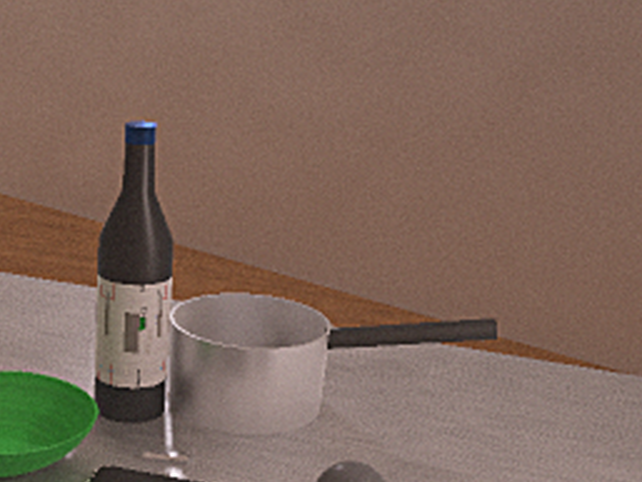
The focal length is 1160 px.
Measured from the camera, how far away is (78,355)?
132.8cm

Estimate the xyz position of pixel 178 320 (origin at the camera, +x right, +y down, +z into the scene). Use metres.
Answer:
(-0.153, 0.086, 1.249)

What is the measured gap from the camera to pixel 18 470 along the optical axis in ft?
3.273

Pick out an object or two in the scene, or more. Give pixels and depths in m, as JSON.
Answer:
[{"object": "pot", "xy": [273, 375], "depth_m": 1.158}, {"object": "bottle", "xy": [133, 290], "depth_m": 1.128}]

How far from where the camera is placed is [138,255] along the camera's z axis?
1.119 metres

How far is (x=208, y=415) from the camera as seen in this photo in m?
1.172

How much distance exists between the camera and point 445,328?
120.3 centimetres

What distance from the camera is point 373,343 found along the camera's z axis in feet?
3.972

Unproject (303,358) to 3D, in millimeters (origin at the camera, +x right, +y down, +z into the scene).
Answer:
(-17, 118, 1171)

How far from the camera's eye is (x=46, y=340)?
4.474 ft

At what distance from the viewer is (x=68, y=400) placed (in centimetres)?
112.3
